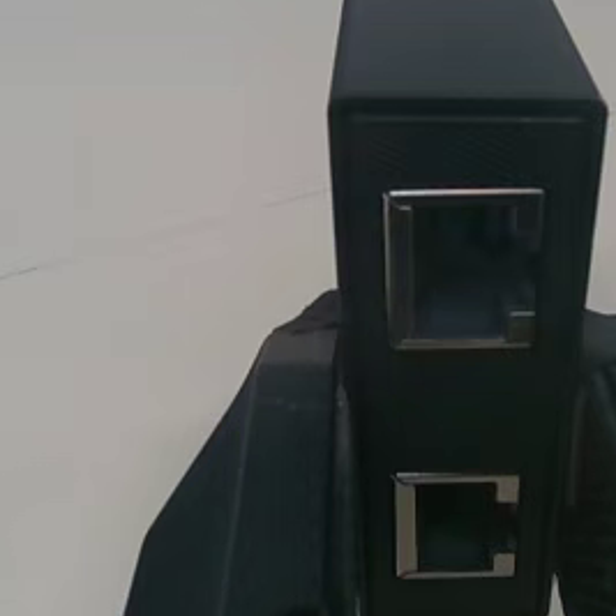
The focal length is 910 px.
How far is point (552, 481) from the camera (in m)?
0.076
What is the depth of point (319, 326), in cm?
8.5
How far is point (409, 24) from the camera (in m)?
0.079
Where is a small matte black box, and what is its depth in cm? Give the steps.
Location: (464, 107)
Opposite edges: (340, 279), (587, 279)
Apparent size = 587 - 340 = 247 px
Actual size ≈ 1.9 cm
Depth = focal length * actual size / apparent size = 910 * 1.9 / 247 = 7.0 cm
